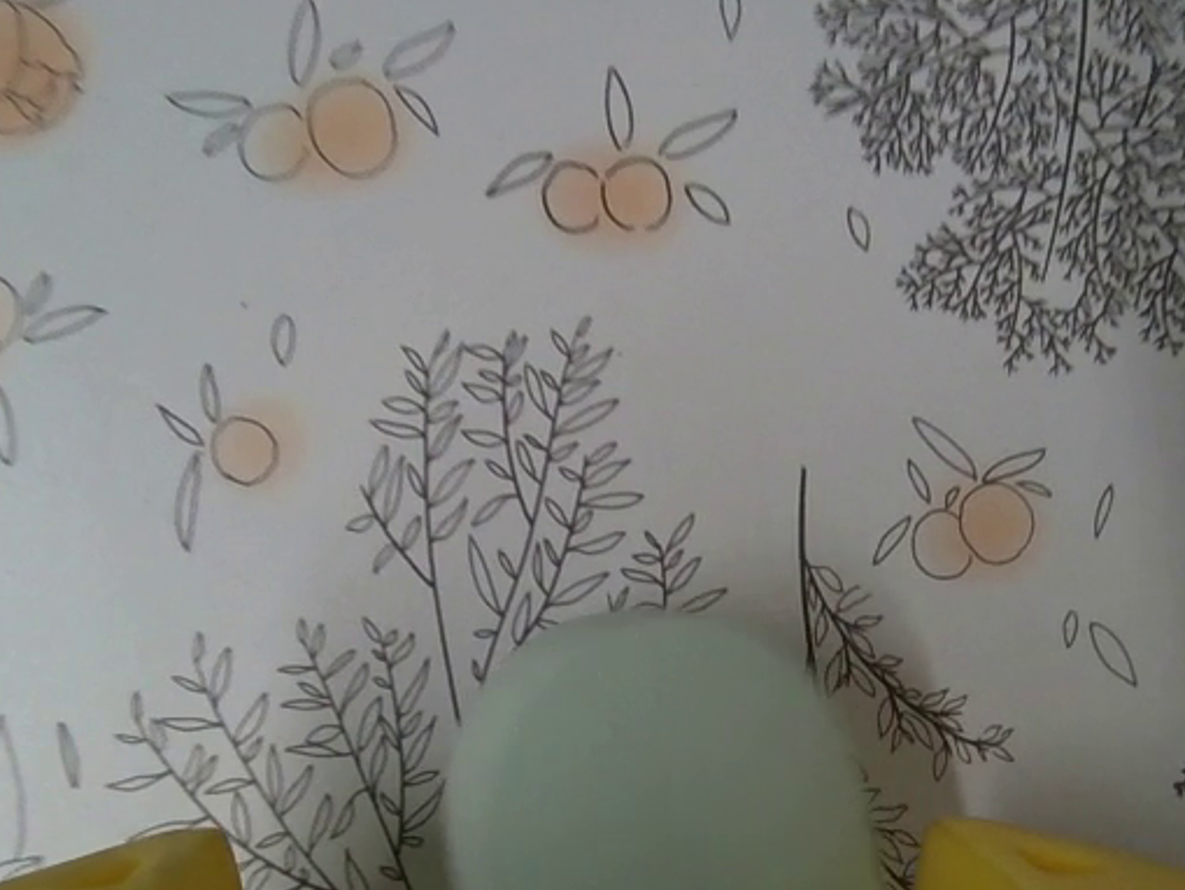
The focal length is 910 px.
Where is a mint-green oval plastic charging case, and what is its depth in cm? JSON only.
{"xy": [662, 849], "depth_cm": 9.0}
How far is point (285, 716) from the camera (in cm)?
11.1
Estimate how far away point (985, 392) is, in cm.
11.5
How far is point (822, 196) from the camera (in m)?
0.116
